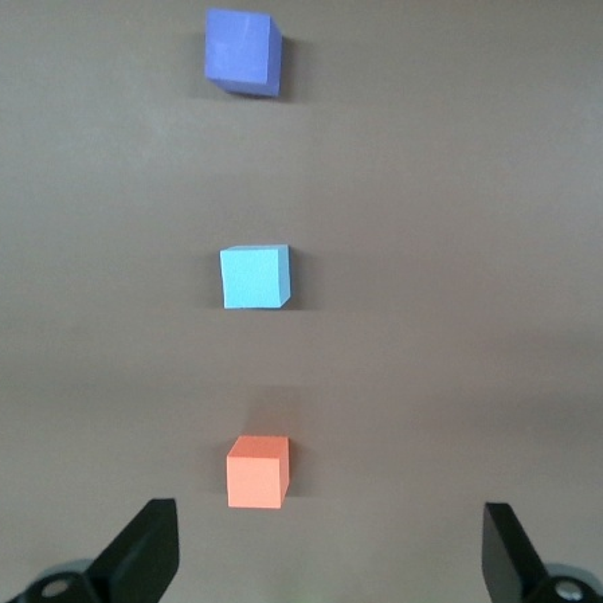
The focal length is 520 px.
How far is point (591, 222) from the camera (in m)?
0.575
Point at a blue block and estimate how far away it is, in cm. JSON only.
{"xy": [242, 39], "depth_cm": 48.5}
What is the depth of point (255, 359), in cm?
61.6
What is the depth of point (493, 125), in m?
0.553
